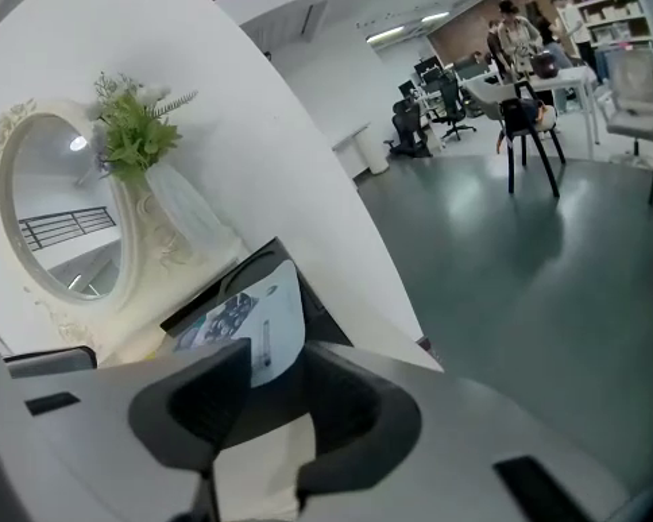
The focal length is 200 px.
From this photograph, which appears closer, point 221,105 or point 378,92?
point 221,105

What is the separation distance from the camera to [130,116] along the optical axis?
0.575ft

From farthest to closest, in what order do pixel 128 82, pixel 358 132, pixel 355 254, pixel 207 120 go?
pixel 358 132
pixel 355 254
pixel 207 120
pixel 128 82

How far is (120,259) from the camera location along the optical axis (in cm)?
35.3

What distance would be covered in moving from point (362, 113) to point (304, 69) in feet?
3.874

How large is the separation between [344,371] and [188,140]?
0.492m

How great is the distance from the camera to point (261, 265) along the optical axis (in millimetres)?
234

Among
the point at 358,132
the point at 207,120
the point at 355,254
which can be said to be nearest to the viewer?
the point at 207,120

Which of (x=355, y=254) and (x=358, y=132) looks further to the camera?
(x=358, y=132)

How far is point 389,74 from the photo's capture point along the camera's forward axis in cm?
287.7

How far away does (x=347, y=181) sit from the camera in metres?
0.499

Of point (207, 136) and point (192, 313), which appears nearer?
point (192, 313)

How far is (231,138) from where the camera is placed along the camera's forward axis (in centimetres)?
36.0

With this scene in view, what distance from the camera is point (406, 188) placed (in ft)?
7.956

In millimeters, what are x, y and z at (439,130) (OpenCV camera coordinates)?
(2274, -2406, 3368)

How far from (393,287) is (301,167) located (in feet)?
1.480

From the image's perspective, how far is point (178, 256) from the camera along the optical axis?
37.9cm

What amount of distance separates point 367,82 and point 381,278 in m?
3.756

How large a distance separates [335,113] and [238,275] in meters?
3.448

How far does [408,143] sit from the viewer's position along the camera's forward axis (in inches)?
115.95

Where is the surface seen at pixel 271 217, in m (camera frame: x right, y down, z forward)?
(-0.124, -0.099, 0.448)

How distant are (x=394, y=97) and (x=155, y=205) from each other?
13.779 feet

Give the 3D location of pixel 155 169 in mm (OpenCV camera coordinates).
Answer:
(-290, -159, 251)
